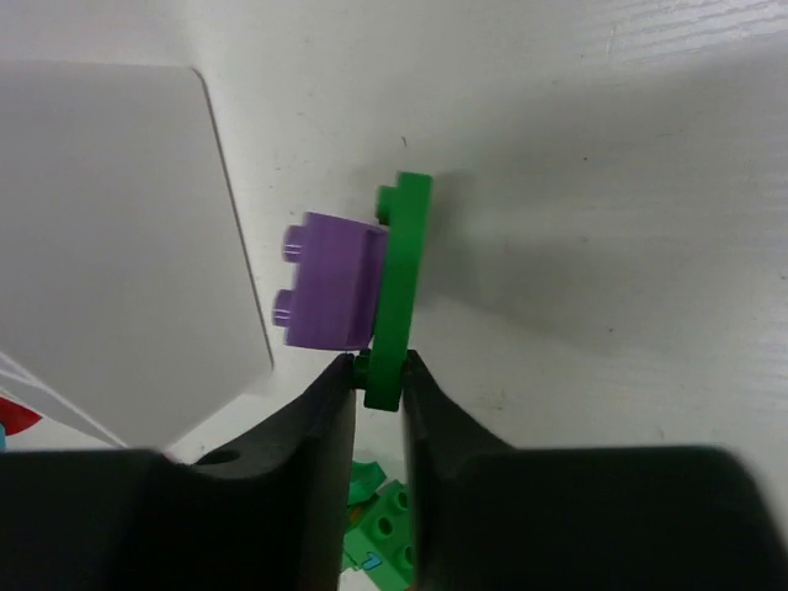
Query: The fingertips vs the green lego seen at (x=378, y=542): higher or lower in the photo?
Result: higher
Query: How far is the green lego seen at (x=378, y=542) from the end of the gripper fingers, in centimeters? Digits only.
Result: 9.6
